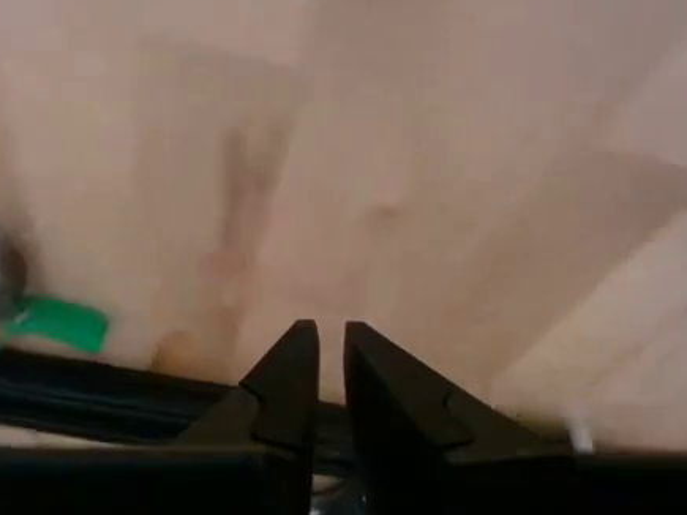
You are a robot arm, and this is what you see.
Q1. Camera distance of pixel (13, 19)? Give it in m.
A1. The depth is 0.136 meters.

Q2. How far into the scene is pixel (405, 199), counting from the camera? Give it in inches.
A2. That's 7.4 inches.

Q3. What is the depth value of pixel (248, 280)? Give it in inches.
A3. Roughly 8.8 inches from the viewpoint.

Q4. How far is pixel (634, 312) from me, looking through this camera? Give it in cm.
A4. Maybe 23.5 centimeters.

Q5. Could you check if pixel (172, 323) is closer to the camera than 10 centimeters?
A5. No

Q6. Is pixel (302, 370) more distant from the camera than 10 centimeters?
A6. No

